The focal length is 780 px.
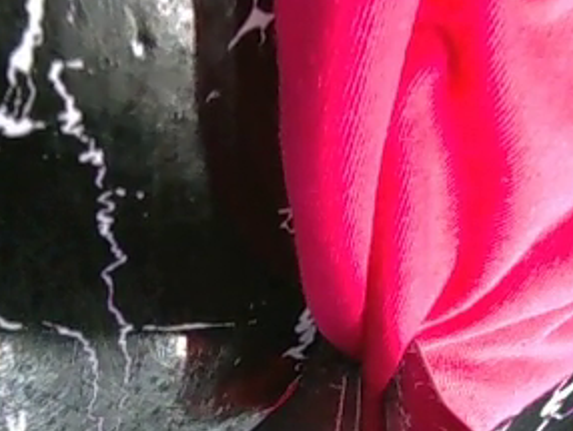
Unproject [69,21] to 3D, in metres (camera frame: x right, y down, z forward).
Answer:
(-0.020, -0.018, 0.077)

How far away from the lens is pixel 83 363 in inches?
4.38

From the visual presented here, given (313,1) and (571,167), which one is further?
(571,167)

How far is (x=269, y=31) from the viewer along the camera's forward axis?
0.091 meters

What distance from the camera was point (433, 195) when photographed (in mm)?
119

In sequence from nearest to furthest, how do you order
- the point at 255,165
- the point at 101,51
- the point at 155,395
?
the point at 101,51 < the point at 255,165 < the point at 155,395

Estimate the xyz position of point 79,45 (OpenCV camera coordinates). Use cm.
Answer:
(-2.0, -1.6, 7.9)

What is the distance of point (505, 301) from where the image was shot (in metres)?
0.154

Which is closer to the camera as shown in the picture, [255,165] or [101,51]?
[101,51]

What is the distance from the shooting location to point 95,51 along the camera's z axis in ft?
0.265

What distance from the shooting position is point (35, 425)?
11.4cm

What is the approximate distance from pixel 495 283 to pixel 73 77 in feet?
0.308

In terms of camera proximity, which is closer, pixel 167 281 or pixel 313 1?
pixel 313 1

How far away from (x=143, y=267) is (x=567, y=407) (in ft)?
0.825

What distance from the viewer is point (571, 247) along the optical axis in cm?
16.0

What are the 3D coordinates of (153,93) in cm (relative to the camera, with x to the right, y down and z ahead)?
(-1.4, -1.3, 8.8)

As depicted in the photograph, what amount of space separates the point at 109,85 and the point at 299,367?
0.079 metres

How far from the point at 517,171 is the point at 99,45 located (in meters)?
0.072

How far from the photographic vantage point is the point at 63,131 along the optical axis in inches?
3.34

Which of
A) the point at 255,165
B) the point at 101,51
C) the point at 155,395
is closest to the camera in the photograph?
the point at 101,51

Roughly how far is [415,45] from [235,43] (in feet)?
0.084

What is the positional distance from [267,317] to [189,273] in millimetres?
23

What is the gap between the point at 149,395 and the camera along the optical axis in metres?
0.126
